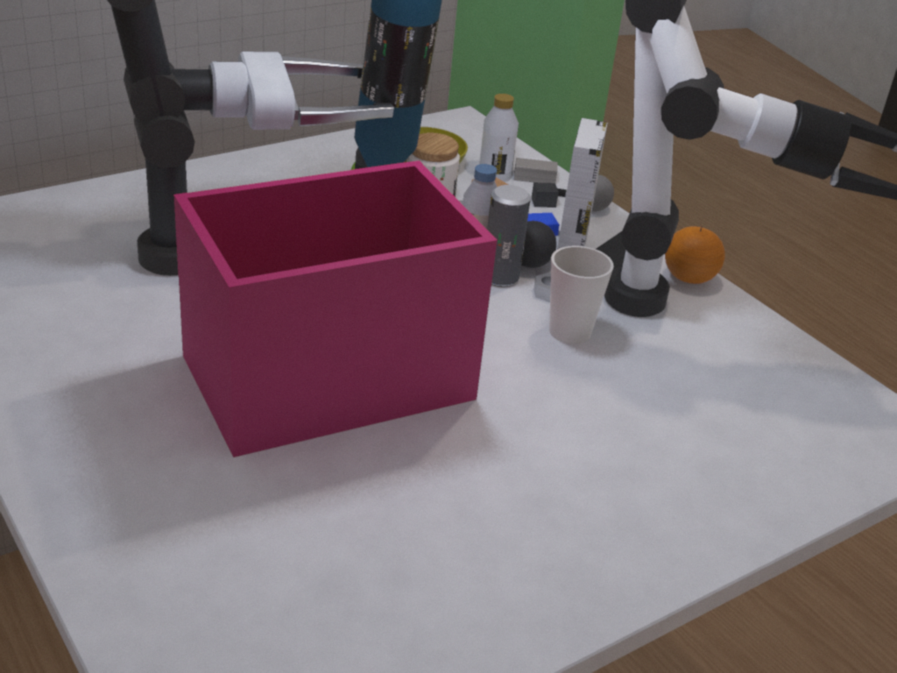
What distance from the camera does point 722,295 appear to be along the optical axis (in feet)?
5.332

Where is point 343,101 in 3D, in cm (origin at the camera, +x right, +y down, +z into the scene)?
(-18.5, -41.5, 203.8)

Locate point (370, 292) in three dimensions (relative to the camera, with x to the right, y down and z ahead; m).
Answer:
(-0.082, -0.047, 1.216)

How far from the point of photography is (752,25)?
16.183 feet

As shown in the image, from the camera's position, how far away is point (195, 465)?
1241 millimetres

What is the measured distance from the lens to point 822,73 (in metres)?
4.565

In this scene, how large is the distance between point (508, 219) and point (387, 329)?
0.344m

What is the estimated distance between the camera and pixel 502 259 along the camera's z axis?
1565 millimetres

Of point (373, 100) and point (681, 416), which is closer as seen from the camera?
point (681, 416)

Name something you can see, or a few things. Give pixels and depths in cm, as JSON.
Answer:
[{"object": "block", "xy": [545, 194], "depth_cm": 178.3}, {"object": "ball", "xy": [538, 244], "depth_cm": 159.8}]

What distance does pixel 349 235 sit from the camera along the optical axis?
139.8 centimetres

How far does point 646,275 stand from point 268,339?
0.576 m

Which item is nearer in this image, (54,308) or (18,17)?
(54,308)

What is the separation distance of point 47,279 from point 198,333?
0.331 metres

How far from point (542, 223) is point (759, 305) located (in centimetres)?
32.4

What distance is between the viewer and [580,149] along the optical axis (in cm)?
155.8

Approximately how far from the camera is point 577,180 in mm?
1584

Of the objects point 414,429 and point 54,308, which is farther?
point 54,308
